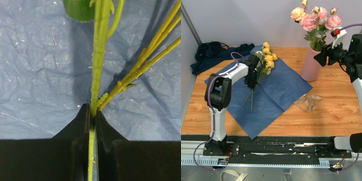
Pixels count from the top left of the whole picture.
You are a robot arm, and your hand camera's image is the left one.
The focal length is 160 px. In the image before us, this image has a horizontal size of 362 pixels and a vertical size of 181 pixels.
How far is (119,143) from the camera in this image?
0.110 ft

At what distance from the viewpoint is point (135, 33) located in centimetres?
11.3

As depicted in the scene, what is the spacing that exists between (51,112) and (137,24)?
0.351ft

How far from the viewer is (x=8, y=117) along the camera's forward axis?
16.4 centimetres

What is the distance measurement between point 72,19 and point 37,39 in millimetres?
29

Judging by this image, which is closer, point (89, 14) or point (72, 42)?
point (89, 14)

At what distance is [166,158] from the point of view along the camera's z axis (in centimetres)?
3.1

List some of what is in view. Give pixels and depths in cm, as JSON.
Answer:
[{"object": "thin green stem", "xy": [97, 67], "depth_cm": 10.9}, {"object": "forked yellowish-green stem", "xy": [142, 67], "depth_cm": 12.7}]

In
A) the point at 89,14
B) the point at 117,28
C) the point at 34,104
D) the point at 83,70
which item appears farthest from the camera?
the point at 34,104

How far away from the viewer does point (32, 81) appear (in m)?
0.138

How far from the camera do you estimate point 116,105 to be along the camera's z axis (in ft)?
0.497

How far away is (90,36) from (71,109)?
0.235 feet

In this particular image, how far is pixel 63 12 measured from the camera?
10.7cm

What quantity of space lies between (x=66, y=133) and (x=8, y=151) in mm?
55

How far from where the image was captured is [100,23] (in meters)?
0.090

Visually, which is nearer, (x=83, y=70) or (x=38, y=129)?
(x=83, y=70)

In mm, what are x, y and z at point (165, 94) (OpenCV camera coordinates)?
(66, 4, 141)

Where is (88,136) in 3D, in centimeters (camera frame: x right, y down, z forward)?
(-0.1, 2.4, 8.5)
